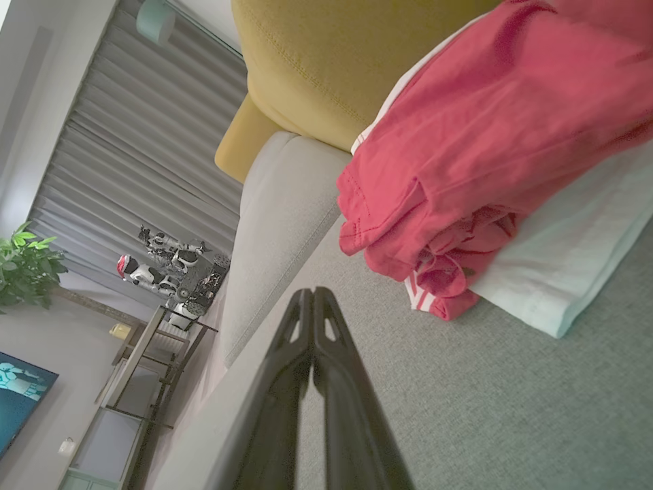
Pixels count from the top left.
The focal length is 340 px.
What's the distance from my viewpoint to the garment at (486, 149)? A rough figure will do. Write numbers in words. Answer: fourteen centimetres
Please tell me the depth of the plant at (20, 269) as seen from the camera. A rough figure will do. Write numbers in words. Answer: two hundred eighty-three centimetres
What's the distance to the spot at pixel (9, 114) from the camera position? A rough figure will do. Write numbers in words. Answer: two hundred ninety-four centimetres
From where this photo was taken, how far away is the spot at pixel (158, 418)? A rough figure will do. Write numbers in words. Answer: two hundred fifty-eight centimetres
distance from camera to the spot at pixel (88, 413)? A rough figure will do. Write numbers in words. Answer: two hundred forty-six centimetres
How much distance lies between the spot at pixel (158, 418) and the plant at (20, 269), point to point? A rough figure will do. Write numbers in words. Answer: one hundred eighty-seven centimetres
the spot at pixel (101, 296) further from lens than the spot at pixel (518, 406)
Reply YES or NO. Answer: YES
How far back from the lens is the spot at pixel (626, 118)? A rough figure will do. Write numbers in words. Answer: twelve centimetres
